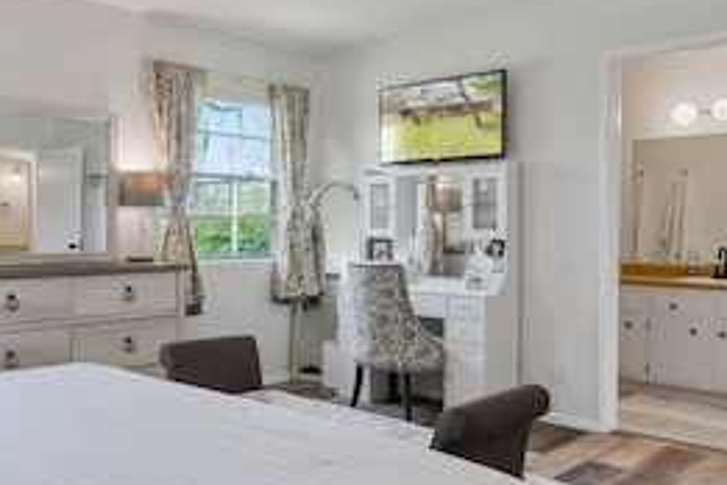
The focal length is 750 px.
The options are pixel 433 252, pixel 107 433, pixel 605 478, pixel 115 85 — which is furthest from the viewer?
pixel 433 252

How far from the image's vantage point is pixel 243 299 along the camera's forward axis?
5.48m

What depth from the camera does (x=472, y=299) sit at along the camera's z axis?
4.83 m

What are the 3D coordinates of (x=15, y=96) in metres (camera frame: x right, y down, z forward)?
(-2.03, -0.85, 4.07)

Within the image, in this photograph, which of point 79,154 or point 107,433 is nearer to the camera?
point 107,433

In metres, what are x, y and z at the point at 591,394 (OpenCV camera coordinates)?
(1.30, 0.90, 4.80)

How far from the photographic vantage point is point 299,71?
19.3 ft

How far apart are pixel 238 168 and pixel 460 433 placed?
12.3 ft

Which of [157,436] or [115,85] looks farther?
[115,85]

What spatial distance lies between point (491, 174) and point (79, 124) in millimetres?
2676

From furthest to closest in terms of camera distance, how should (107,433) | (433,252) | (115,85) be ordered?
(433,252) → (115,85) → (107,433)

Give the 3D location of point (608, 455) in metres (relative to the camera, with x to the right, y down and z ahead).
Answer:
(1.24, 1.12, 4.29)

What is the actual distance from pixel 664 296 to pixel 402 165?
2.08m

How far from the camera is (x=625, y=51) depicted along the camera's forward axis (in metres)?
4.61

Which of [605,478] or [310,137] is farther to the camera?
[310,137]

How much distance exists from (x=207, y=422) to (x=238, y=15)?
3.47m

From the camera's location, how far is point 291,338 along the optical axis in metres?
5.86

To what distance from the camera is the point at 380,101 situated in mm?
5686

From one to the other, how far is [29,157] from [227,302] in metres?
1.80

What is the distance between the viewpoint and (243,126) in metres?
5.58

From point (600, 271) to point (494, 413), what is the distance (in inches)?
106

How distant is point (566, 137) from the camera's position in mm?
4880

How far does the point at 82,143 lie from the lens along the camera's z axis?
14.4 feet
